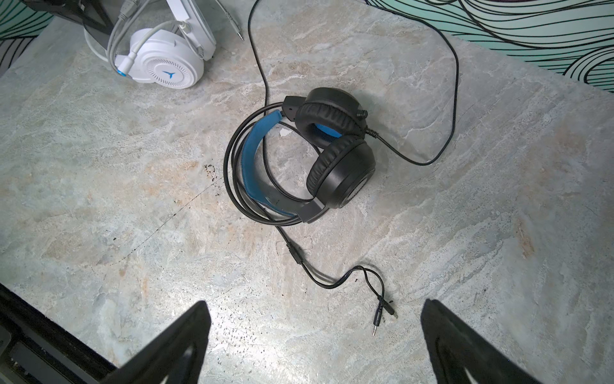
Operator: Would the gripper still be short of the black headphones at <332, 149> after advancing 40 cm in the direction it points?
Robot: no
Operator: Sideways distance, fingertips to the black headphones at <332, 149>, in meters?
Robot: right: 0.023 m
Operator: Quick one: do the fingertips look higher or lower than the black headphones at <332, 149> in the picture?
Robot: lower
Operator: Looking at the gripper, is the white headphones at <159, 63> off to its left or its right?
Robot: left
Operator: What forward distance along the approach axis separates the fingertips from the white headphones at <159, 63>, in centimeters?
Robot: around 33.3 cm
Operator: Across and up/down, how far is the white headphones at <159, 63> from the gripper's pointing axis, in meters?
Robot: left: 0.246 m / up: 0.100 m
